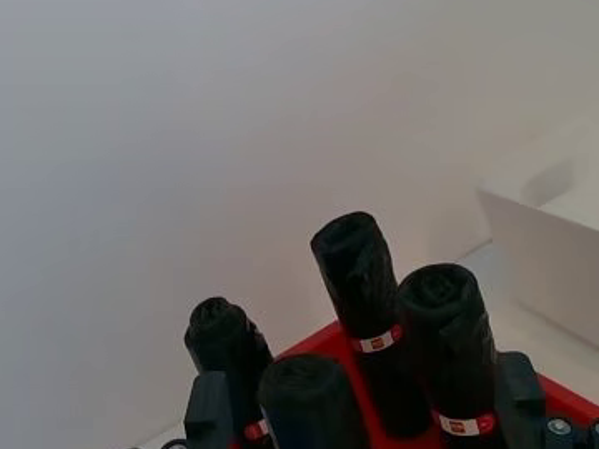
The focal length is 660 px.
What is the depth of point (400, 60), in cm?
58.4
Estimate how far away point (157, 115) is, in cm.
49.0
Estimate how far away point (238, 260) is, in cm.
54.2
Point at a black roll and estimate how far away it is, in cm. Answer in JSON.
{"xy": [350, 248], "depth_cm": 39.1}
